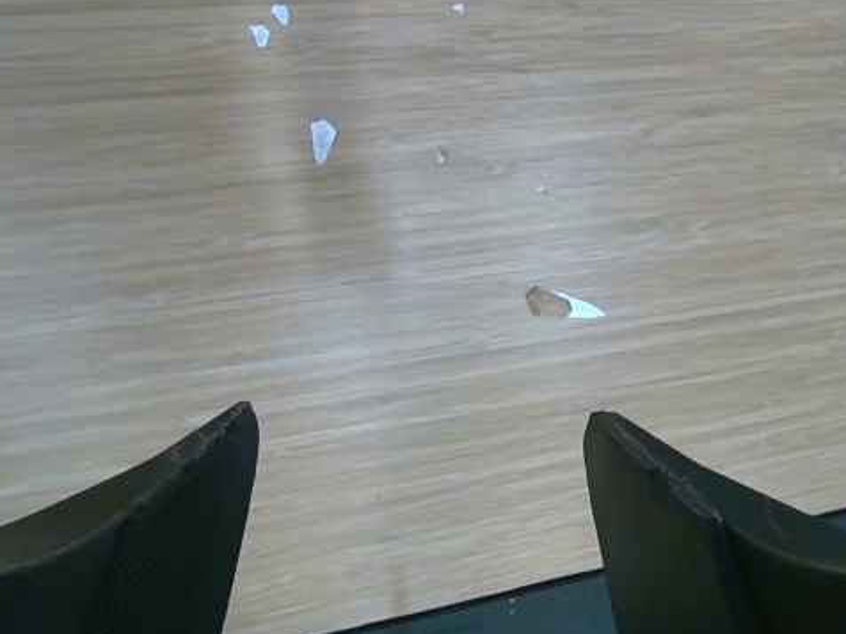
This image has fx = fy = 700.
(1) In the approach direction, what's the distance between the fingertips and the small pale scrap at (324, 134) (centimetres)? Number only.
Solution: 14.3
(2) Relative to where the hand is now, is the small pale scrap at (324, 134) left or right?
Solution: left
